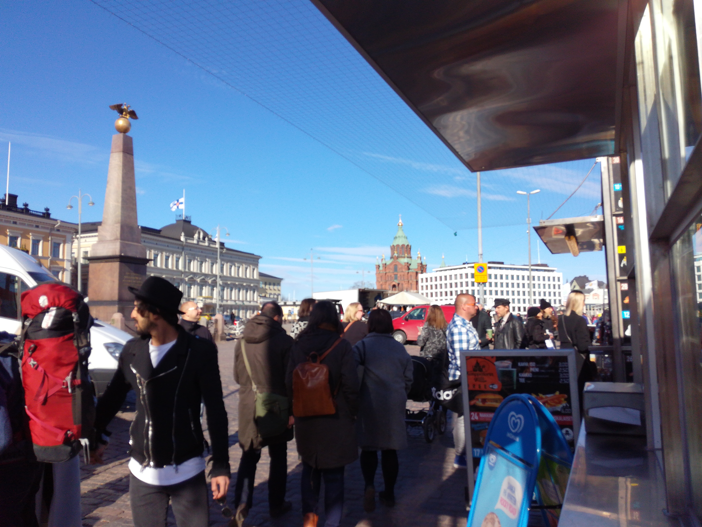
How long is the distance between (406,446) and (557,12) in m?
3.79

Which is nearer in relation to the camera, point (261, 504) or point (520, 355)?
point (520, 355)

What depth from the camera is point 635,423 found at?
11.1ft

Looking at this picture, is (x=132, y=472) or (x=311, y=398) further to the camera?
(x=311, y=398)

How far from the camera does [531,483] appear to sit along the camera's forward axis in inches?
82.1

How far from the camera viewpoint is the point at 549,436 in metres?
2.54

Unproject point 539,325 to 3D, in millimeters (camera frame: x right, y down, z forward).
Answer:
(3170, 1048, 9781)

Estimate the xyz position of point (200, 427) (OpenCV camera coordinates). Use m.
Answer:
(-0.75, 0.82, 2.90)

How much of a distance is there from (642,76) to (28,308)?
3.13 meters

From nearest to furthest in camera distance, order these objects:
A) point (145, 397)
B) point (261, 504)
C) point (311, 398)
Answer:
1. point (145, 397)
2. point (311, 398)
3. point (261, 504)

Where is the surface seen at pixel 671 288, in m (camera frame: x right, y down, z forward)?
(1.24, 0.10, 2.25)

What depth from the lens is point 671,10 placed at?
5.35 feet

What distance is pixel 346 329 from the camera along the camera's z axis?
8.45m

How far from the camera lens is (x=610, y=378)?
8.85m

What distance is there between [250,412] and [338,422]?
0.87 meters

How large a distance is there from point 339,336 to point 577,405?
1813 millimetres

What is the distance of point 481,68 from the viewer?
303 centimetres

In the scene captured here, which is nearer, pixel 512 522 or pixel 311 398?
pixel 512 522

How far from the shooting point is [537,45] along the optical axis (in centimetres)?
280

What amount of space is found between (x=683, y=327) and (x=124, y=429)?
8.03 m

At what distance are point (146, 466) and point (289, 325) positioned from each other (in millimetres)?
69707

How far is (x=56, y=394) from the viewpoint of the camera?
9.23 ft

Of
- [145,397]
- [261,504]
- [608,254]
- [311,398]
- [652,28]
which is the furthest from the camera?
[608,254]
